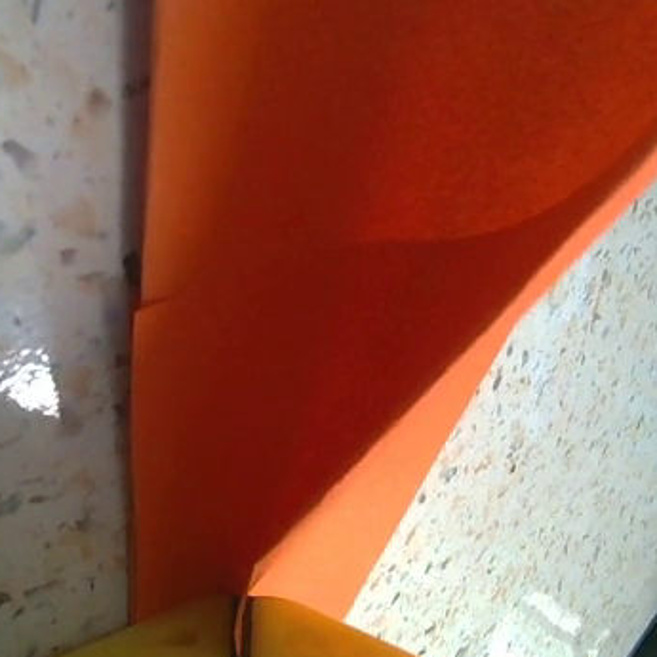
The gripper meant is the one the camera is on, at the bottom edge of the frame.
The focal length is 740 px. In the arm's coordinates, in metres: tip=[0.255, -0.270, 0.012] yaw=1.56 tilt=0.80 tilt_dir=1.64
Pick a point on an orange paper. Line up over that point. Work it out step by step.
Orange paper: at (412, 103)
Where the gripper would land: (224, 623)
Error right in the image ≈ 0.018 m
Error up in the image ≈ 0.062 m
Image right, in the arm's axes = (cos(yaw), sin(yaw)) = (cos(1.56), sin(1.56)) = (0.011, 1.000)
Image up, in the arm's axes = (-sin(yaw), cos(yaw)) = (-1.000, 0.011)
Move = error right × image right + error up × image up = 0.018 × (0.011, 1.000) + 0.062 × (-1.000, 0.011) = (-0.062, 0.019) m
Target = tip + move = (0.255, -0.270) + (-0.062, 0.019) = (0.193, -0.251) m
Distance to move = √((-0.062)² + 0.019²) = 0.065 m
Lined up before moving (within 0.02 m)? 0.065 ≥ 0.02, so no
